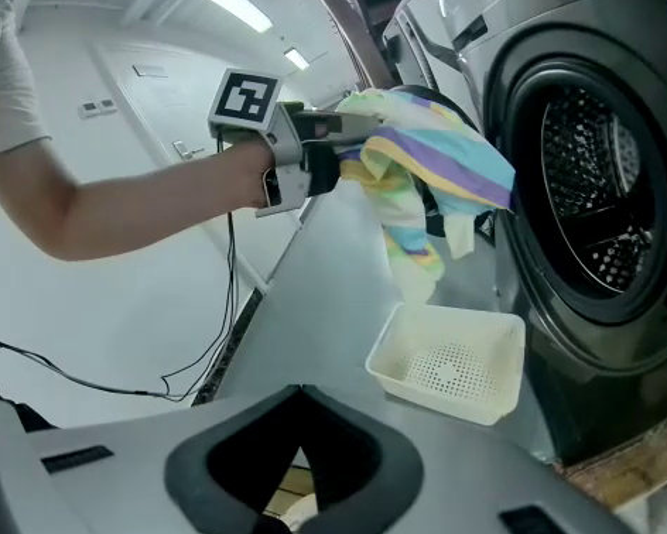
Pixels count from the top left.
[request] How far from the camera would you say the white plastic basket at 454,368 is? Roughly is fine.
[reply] The white plastic basket at 454,368 sits about 56 cm away.
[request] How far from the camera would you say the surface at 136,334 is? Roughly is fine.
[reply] The surface at 136,334 sits about 60 cm away.
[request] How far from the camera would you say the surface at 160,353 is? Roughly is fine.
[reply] The surface at 160,353 sits about 66 cm away.
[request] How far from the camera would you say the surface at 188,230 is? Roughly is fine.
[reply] The surface at 188,230 sits about 98 cm away.
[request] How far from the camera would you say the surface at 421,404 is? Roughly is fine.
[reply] The surface at 421,404 sits about 49 cm away.
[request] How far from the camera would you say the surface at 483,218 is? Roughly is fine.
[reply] The surface at 483,218 sits about 53 cm away.
